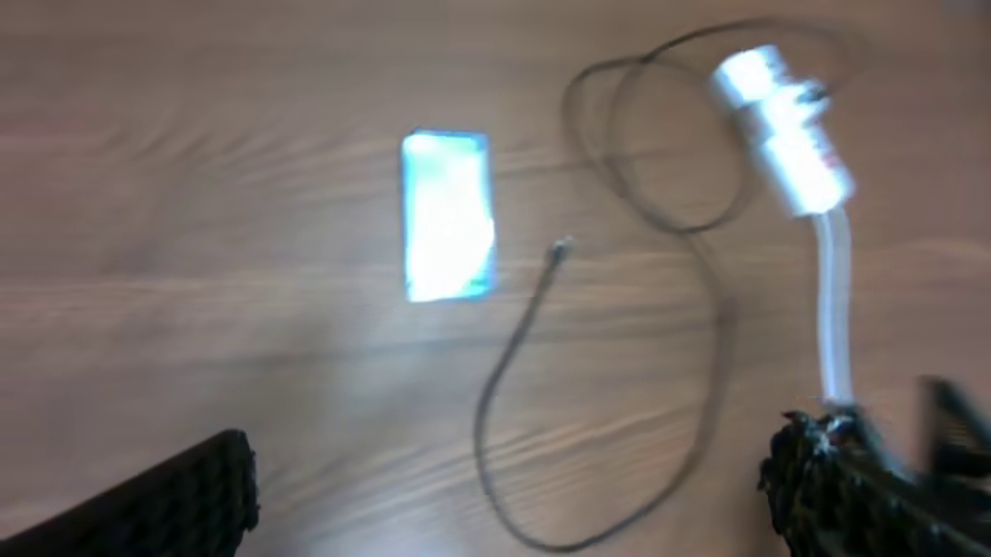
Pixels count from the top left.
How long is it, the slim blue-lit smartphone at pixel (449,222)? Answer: ~0.157 m
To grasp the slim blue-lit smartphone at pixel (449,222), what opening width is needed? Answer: ~0.081 m
